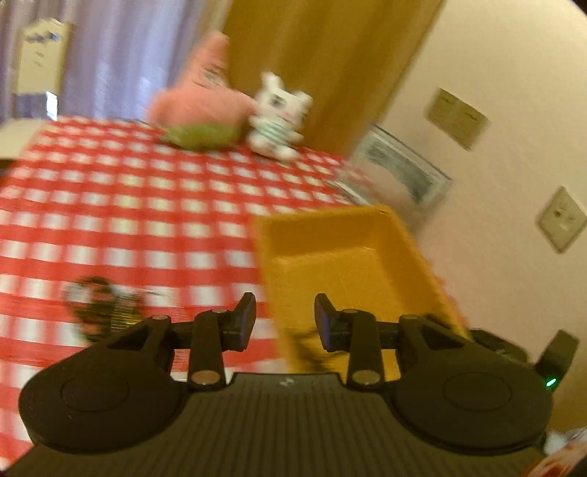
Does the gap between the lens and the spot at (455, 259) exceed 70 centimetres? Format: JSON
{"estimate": false}

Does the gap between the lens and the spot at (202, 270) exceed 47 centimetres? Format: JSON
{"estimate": false}

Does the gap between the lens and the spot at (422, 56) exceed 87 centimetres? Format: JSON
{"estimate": false}

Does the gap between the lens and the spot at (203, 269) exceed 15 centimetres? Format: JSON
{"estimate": true}

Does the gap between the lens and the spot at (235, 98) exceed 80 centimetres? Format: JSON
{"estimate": false}

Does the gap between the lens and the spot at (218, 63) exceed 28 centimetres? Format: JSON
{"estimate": true}

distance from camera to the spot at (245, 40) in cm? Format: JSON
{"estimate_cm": 47.7}

